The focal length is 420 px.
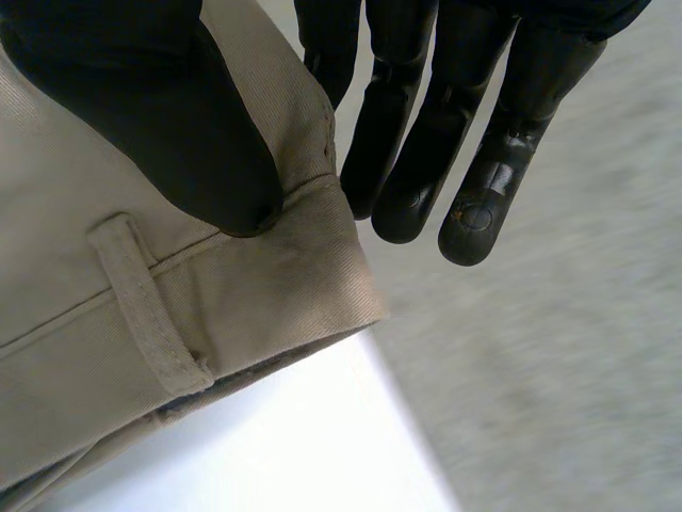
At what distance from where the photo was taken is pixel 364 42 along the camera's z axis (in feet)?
2.098

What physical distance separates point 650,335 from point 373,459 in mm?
356

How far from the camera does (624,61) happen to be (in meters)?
0.489

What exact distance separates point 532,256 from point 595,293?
0.276ft

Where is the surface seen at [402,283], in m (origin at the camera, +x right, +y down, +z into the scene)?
(0.097, 0.046, 0.627)

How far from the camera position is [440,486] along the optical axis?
1.917ft

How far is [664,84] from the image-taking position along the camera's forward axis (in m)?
0.473

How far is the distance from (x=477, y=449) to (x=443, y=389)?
91 mm

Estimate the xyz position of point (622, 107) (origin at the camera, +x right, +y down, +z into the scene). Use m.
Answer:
(0.338, -0.172, 0.491)

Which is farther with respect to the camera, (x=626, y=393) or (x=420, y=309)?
(x=420, y=309)

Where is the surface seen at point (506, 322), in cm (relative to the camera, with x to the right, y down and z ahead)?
(22.7, 9.4, 56.0)

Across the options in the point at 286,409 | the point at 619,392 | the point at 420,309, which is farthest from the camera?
the point at 420,309

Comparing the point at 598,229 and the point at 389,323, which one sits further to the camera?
the point at 389,323

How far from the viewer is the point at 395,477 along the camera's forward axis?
1.676ft

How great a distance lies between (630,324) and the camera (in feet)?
1.624

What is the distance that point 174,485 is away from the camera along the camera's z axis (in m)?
0.292

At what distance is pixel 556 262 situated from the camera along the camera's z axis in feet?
1.738

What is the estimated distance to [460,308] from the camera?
0.588m

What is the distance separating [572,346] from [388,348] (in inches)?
9.79

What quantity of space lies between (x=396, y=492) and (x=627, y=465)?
280mm

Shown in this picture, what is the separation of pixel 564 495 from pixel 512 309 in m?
0.244

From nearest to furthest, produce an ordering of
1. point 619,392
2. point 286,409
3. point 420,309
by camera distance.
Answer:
point 286,409, point 619,392, point 420,309
